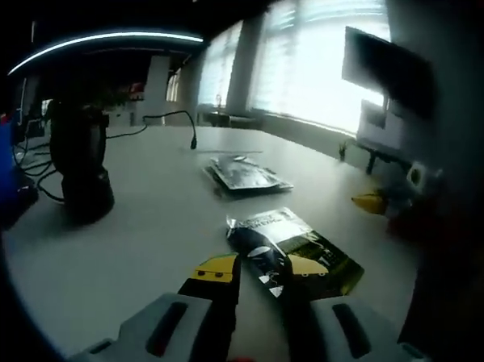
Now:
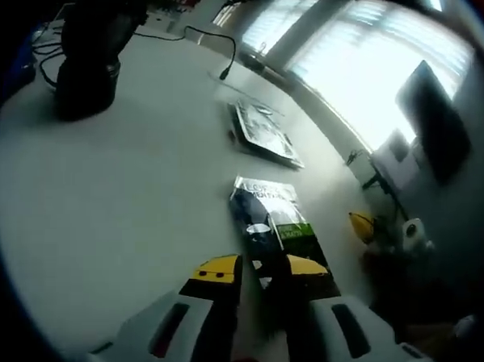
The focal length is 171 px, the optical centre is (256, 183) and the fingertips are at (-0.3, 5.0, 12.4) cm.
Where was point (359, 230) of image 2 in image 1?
[368, 207]
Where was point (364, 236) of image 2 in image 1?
[377, 209]
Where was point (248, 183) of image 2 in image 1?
[241, 221]
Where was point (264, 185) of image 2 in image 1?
[257, 217]
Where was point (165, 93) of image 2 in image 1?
[152, 181]
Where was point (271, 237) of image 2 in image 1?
[273, 254]
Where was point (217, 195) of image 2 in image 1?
[216, 238]
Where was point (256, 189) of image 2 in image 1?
[249, 223]
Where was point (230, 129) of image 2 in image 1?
[215, 187]
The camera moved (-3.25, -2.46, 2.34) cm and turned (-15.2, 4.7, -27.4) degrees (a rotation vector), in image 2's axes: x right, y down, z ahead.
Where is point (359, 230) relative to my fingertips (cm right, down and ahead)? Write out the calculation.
Match in image 1: (368, 207)
Lens distortion: too large to triangulate
Estimated depth ≈ 24.8 cm
Right of the camera ≈ 17.7 cm
Down from the camera ≈ 8.2 cm
From the fingertips = (right, down, depth) − fingertips = (17.7, 8.2, 24.8) − (-0.3, 5.0, 12.4) = (18.0, 3.2, 12.4) cm
Would the fingertips close on that exact spot? no
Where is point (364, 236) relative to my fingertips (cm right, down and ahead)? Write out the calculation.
Match in image 1: (377, 209)
Lens distortion: too large to triangulate
Estimated depth ≈ 24.4 cm
Right of the camera ≈ 18.8 cm
Down from the camera ≈ 9.2 cm
From the fingertips = (right, down, depth) − fingertips = (18.8, 9.2, 24.4) − (-0.3, 5.0, 12.4) = (19.1, 4.2, 12.0) cm
Would the fingertips close on that exact spot? no
